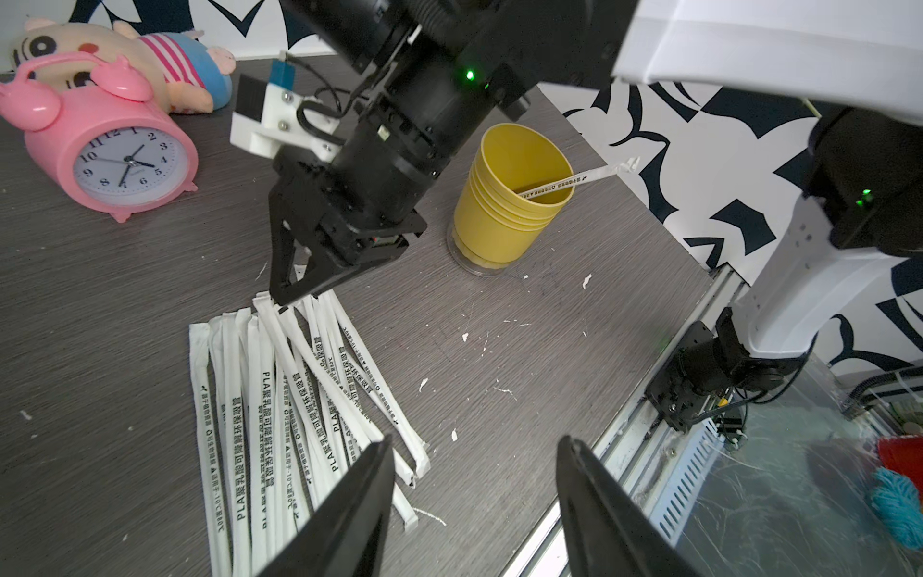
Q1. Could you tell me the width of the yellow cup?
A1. 107 mm

